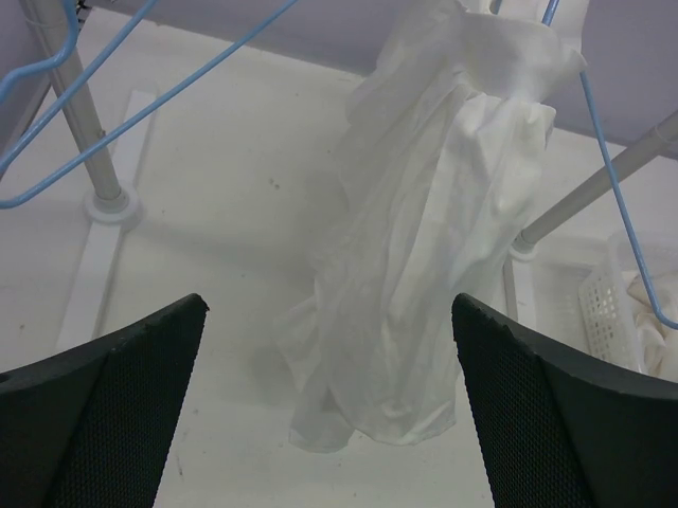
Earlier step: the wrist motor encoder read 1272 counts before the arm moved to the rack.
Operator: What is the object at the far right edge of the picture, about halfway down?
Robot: It is a white plastic basket with some beige cloth inside.
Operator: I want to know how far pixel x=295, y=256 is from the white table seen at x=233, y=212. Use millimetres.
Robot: 96
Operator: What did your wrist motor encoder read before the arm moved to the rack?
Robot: It read 1272 counts.
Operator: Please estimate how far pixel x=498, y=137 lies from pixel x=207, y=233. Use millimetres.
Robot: 401
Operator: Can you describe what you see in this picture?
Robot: A sheer, crinkled white piece of fabric hangs among blue hangers and pale poles above a white surface, with two dark gripper fingers in the foreground and a white basket on the right.
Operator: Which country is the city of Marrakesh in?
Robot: Morocco
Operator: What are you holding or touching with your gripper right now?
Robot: Nothing, the gripper is open
